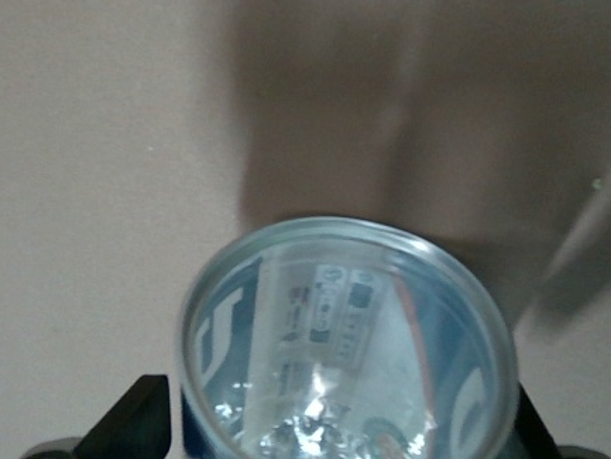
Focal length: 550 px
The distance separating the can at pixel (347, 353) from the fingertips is 2.3 centimetres.
